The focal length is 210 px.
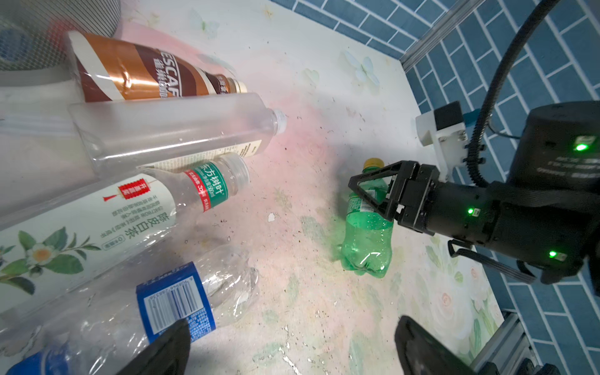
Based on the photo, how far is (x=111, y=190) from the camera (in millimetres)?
150

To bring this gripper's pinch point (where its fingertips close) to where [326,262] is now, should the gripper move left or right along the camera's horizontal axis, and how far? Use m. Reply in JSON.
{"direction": "right", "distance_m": 0.049}

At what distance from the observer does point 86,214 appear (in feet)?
0.459

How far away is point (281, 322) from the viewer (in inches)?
9.53

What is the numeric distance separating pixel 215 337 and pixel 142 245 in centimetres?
11.3

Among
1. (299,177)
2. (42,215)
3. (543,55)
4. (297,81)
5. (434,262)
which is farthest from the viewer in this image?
(543,55)

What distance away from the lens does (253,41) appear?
35.6 centimetres

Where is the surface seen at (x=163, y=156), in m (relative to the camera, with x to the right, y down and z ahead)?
(-0.113, -0.040, 0.184)

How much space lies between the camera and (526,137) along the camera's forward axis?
16.3cm

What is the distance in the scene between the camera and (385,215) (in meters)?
0.242

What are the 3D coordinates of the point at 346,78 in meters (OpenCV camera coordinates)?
(0.121, -0.263, 0.466)

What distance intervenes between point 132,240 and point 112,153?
0.219 feet

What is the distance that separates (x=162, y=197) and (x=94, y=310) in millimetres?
105

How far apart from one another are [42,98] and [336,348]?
0.397m

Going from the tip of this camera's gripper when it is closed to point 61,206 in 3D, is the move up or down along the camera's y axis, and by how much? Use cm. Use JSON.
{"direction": "up", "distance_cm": 5.0}

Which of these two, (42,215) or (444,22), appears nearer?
(42,215)

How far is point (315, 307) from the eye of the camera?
269mm

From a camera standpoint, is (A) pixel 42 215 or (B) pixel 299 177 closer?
(A) pixel 42 215

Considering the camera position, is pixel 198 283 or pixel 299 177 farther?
pixel 299 177

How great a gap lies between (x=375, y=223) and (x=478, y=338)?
38.9 cm

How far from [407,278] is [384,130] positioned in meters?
0.301

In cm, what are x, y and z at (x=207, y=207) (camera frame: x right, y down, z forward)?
(-8.1, 0.3, 20.1)

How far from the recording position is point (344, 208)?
34.4 centimetres

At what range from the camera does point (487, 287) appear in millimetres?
506

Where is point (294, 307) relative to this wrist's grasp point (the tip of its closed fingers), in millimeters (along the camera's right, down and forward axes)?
(4, 64, 161)

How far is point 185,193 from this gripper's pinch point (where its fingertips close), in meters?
0.138

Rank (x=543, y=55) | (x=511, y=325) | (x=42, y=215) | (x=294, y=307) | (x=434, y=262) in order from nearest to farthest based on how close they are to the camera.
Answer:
1. (x=42, y=215)
2. (x=294, y=307)
3. (x=434, y=262)
4. (x=543, y=55)
5. (x=511, y=325)
